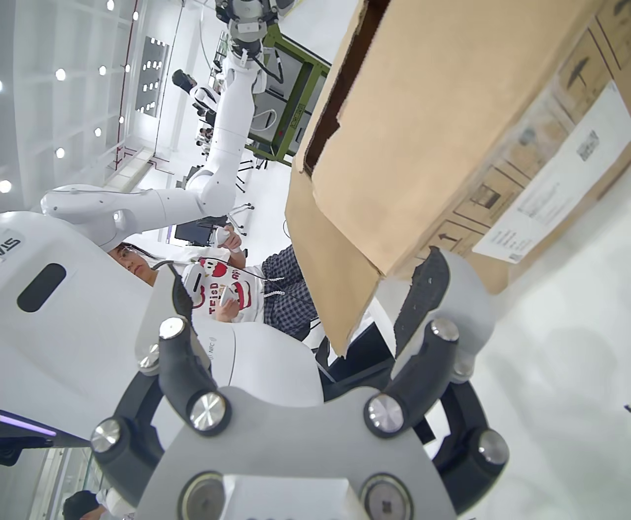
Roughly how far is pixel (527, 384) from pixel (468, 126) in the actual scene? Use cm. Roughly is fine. ~24 centimeters.
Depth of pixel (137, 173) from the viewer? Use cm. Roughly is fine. ~532 centimeters.
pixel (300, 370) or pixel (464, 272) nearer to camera Pixel (464, 272).
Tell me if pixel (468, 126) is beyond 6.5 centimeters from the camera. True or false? True.
